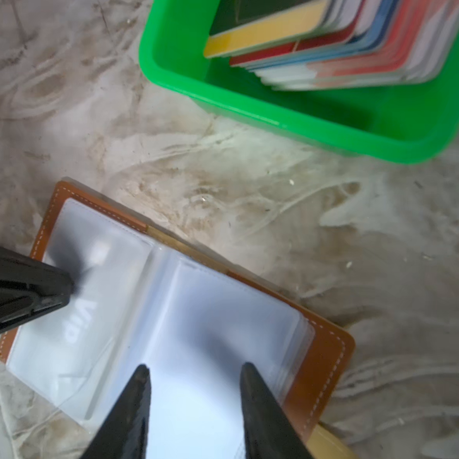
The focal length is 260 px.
Query: does the gripper's pointing line pass within 4.6 cm of the green tray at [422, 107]
True or false?
Result: false
Query: depth from camera for the green tray
Report lengths in centimeters.
Result: Somewhere near 7.6 cm.
